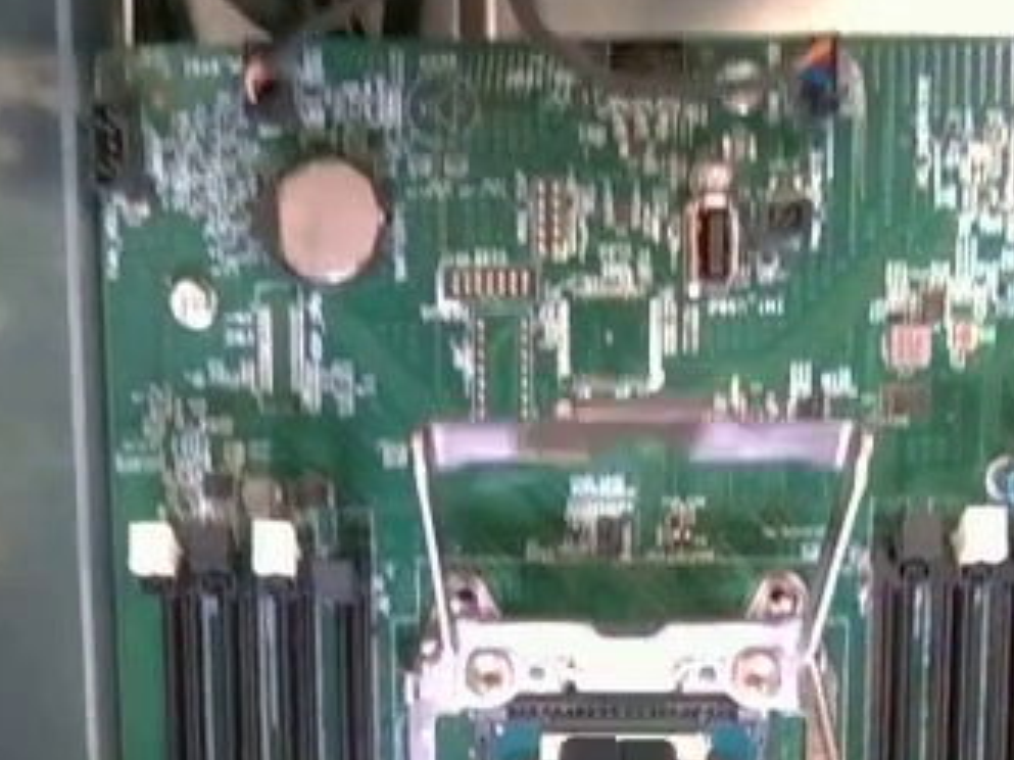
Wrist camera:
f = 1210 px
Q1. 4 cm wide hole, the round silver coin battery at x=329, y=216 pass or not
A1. yes

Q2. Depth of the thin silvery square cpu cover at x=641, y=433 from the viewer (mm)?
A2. 208

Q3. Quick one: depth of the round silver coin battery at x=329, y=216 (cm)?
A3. 20.2

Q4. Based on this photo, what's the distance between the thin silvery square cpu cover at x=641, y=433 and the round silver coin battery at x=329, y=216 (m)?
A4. 0.064

